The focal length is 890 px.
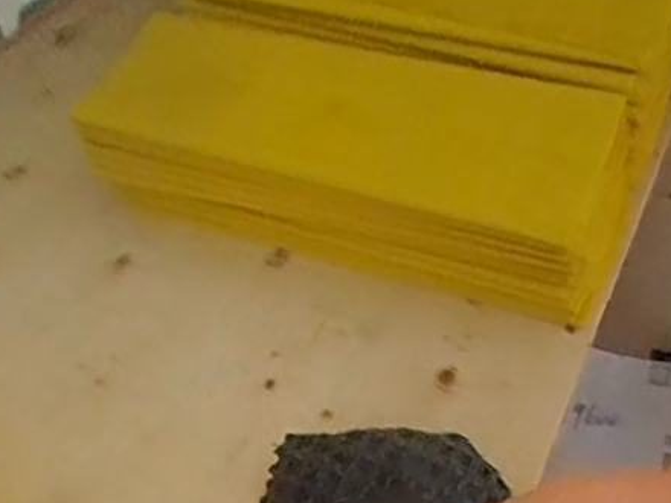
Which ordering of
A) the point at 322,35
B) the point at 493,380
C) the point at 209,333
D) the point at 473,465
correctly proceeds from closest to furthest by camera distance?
the point at 473,465
the point at 493,380
the point at 209,333
the point at 322,35

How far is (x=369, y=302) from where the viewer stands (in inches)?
23.23

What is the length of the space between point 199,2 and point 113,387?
33.5 cm

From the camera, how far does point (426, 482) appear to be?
18.34 inches

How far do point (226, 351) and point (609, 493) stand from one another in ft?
1.057

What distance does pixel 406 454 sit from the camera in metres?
0.474

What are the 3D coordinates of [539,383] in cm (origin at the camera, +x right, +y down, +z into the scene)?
(12.2, 7.9, 52.6)

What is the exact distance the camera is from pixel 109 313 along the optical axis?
2.033 feet

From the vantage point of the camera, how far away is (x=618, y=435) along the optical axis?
0.830m

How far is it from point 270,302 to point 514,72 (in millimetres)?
228

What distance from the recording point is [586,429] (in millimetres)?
841

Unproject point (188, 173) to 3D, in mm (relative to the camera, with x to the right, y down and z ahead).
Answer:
(-102, -54, 619)

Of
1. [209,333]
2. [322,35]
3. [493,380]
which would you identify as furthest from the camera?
[322,35]

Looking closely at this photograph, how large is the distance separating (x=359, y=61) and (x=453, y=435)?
0.294 meters

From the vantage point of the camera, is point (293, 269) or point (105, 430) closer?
point (105, 430)

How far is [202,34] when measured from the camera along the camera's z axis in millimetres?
689

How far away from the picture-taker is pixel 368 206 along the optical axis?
56.7 centimetres

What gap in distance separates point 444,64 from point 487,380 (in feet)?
0.748

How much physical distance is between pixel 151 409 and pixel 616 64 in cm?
37.4

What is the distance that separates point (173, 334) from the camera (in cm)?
59.3

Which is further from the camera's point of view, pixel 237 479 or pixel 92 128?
pixel 92 128

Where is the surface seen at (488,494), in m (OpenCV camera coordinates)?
(0.081, 0.129, 0.466)

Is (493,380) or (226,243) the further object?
(226,243)
